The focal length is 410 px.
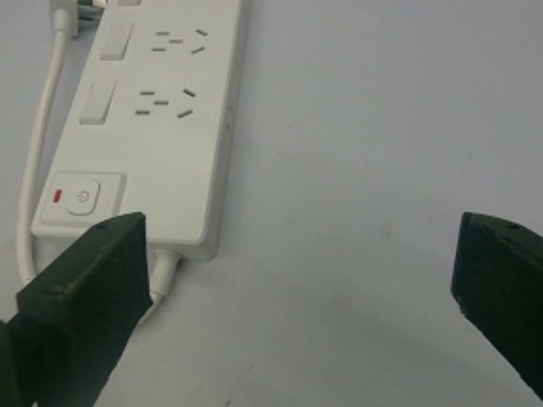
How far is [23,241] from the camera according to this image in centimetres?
20.7

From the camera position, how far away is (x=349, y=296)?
0.638 feet

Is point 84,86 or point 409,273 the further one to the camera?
point 84,86

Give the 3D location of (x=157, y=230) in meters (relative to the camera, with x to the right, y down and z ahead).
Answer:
(-0.052, 0.012, 0.187)

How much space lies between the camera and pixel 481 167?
21.9cm

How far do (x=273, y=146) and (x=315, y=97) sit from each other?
41 mm

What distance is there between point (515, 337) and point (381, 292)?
11.6 centimetres

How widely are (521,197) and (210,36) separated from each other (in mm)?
188

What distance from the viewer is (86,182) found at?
0.650 ft

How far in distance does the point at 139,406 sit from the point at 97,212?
0.09m

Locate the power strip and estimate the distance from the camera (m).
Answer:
(165, 125), 0.212 m

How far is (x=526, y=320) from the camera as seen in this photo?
3.03 inches

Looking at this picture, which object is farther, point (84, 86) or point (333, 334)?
point (84, 86)

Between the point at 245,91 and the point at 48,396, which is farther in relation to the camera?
the point at 245,91

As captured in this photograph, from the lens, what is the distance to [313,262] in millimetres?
202

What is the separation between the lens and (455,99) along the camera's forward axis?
9.34 inches

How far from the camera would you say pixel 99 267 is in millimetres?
74

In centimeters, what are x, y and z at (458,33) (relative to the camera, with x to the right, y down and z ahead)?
(11.6, -10.5, 25.7)
